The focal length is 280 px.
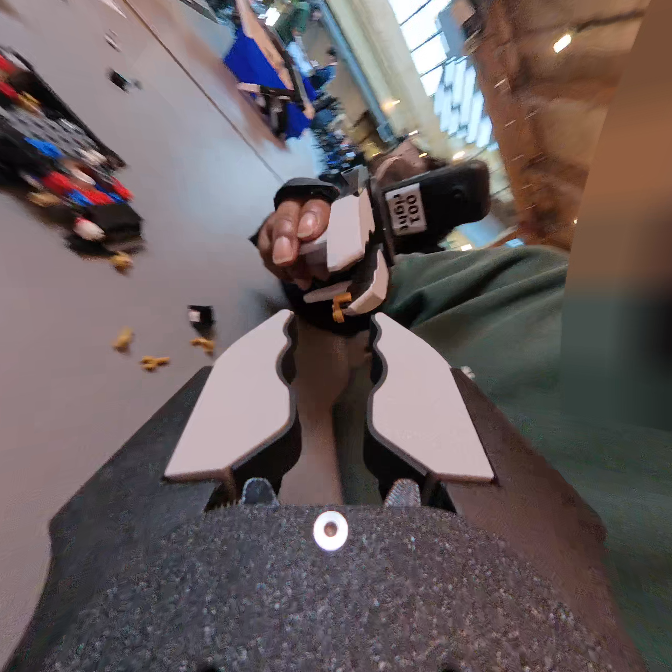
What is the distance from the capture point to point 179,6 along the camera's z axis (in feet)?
2.31

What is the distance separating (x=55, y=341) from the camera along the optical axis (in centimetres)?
13.1

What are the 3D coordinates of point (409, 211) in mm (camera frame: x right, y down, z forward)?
(64, -108, 247)

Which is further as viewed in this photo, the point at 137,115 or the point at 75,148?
the point at 137,115

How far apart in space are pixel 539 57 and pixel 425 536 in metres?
5.74

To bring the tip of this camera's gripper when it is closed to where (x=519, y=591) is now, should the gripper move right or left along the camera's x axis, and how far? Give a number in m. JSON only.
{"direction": "right", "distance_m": 0.029}

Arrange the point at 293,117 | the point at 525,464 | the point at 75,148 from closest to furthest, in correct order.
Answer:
1. the point at 525,464
2. the point at 75,148
3. the point at 293,117

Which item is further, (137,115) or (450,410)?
(137,115)

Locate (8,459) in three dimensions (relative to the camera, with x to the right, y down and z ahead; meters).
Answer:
(-0.117, 0.044, 0.101)

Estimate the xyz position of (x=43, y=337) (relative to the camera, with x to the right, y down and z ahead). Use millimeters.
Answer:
(-133, 1, 128)

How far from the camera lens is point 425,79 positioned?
4.93 meters

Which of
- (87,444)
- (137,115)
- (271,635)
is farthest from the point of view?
(137,115)

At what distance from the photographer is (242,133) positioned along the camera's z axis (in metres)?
0.56

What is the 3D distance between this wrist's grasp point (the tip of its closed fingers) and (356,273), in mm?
53

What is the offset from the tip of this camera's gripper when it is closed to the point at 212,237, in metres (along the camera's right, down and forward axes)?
(-0.123, -0.089, 0.140)

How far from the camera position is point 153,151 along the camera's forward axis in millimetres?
279

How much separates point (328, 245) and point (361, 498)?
0.659 ft

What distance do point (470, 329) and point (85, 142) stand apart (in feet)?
1.15

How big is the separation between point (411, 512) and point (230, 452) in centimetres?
4.1

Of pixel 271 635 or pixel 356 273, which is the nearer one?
pixel 271 635

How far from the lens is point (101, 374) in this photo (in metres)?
0.14

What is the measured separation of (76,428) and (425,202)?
26.6cm

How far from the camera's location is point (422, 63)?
15.708ft

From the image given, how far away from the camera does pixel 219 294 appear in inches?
9.72

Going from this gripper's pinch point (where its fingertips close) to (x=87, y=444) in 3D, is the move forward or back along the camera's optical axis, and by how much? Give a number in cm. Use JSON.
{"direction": "back", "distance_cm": 2.3}

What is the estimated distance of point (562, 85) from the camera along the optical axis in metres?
3.55

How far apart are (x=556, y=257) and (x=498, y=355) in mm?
165
